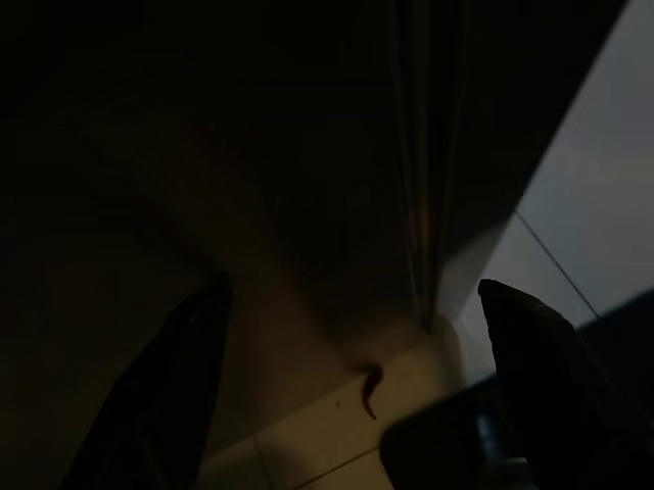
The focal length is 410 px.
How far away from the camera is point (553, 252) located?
68.3 cm

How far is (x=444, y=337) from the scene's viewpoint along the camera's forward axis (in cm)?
68.5

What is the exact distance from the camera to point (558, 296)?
2.169 ft

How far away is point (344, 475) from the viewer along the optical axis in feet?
2.177

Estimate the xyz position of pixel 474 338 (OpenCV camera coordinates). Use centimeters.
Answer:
(24.6, 15.1, 67.3)

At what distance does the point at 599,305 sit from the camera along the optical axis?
25.29 inches

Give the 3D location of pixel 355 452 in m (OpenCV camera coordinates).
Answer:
(0.048, 0.339, 0.669)

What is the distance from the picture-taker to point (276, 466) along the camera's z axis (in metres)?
0.695

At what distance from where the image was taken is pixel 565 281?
665 millimetres

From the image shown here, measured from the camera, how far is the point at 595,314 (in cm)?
64.0

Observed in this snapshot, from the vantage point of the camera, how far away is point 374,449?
66.3cm

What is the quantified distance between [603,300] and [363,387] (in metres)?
0.412

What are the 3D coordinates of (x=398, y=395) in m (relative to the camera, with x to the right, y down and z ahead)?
(0.119, 0.246, 0.676)
